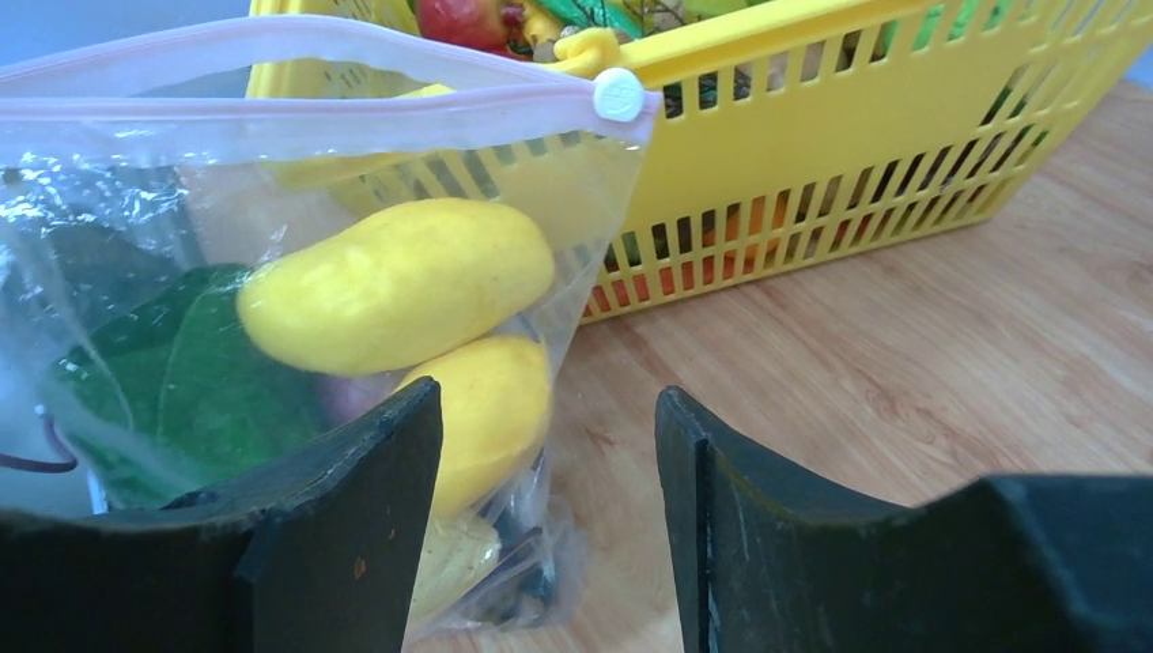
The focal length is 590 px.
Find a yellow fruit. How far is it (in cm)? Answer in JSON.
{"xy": [370, 302], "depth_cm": 20.9}
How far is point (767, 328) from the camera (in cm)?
41.2
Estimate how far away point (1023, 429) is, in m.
0.344
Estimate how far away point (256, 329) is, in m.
0.217
